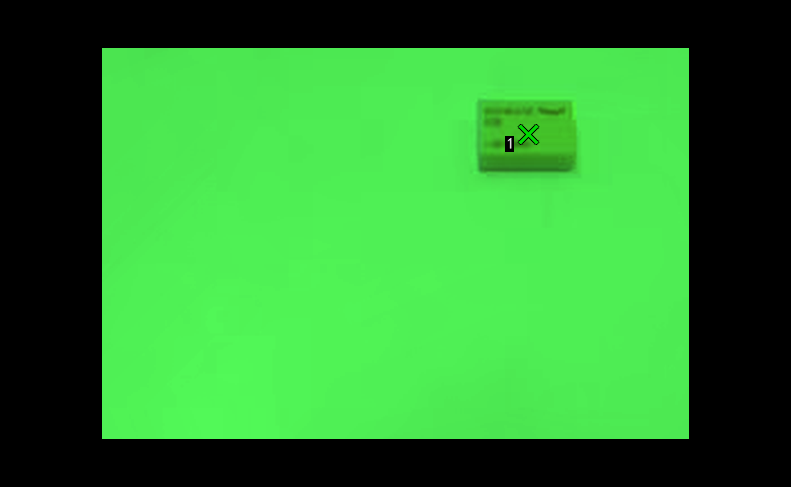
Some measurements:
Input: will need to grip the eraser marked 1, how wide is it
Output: Close to 32 millimetres.
